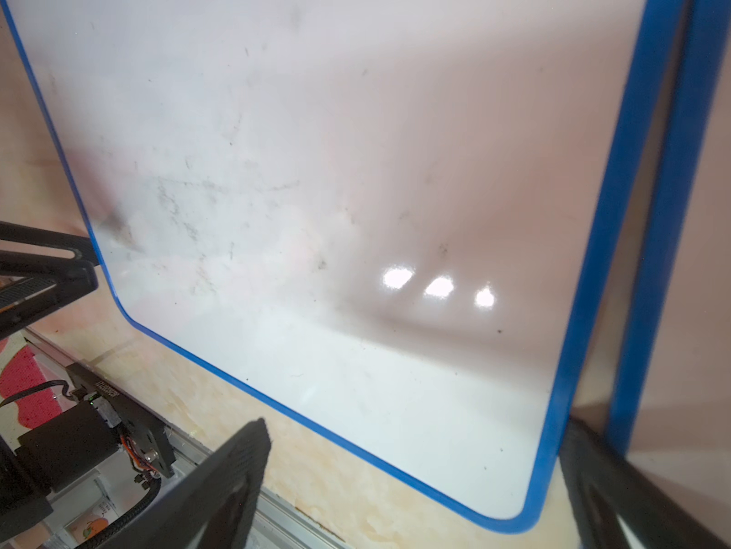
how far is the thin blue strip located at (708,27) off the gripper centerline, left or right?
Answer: Right 5.2 cm.
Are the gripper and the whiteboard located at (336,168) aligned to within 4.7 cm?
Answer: No.
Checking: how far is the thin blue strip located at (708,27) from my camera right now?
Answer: 5.4 cm.
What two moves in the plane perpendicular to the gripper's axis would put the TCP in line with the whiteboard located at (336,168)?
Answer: Left 2.3 cm; up 7.1 cm.
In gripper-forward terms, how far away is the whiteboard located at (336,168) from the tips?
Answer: 3.7 cm.
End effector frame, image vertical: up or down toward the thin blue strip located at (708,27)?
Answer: Up.
